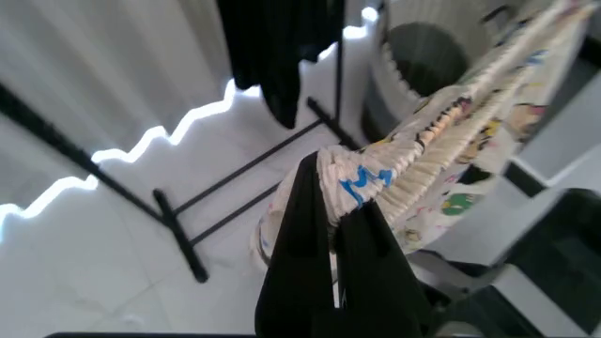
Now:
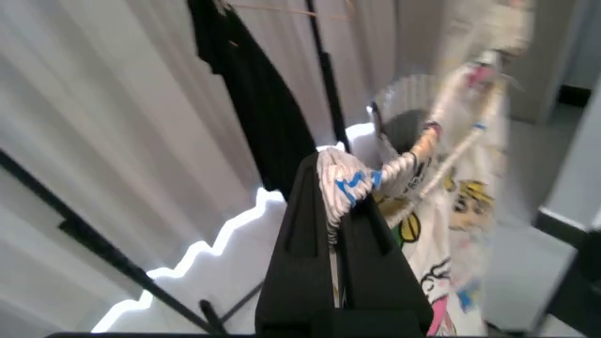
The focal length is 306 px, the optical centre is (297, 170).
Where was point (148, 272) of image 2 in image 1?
[95, 153]
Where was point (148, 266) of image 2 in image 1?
[95, 146]
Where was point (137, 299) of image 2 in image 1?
[83, 178]
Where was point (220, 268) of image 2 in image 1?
[177, 159]
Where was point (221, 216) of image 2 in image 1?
[183, 104]
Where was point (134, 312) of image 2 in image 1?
[78, 190]
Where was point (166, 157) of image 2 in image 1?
[120, 19]
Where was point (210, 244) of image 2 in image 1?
[169, 132]
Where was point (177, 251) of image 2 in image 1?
[132, 133]
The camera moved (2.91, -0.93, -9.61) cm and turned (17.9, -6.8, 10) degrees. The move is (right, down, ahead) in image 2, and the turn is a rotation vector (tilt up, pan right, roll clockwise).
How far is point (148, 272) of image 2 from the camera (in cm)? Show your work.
Same point in image 1: (95, 153)
Lens distortion: small
Without the rotation = (95, 153) rotated by (-17.9, 6.8, -10) degrees = (144, 280)
Shift in y = 280 - 272 = 8 px, too small to triangulate
Depth by eye: about 137.9 cm
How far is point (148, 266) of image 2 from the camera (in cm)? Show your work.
Same point in image 1: (95, 146)
Lens distortion: small
Without the rotation = (95, 146) rotated by (-17.9, 6.8, -10) degrees = (144, 273)
Shift in y = 273 - 266 = 7 px, too small to triangulate
Depth by eye: about 137.6 cm
